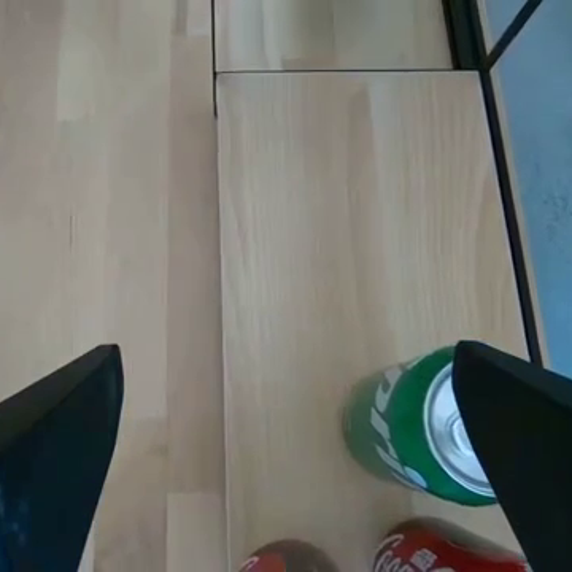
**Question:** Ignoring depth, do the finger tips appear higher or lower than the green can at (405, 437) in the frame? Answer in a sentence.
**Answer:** The finger tips are higher in the frame.

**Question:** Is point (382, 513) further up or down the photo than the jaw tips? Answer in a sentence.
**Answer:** In the photo, point (382, 513) appears further down.

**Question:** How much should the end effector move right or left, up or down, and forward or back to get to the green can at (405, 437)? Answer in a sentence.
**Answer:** In the tool frame, the green can at (405, 437) is offset from the fingertips by 0.059 meters right, 0.076 meters down and 0.078 meters forward.

